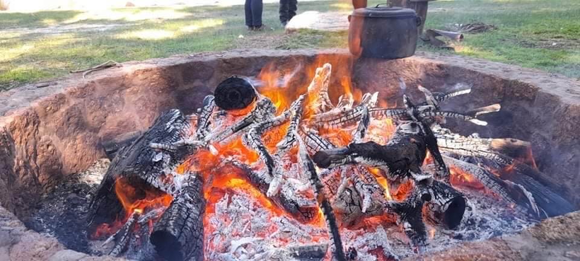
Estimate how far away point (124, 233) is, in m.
2.06
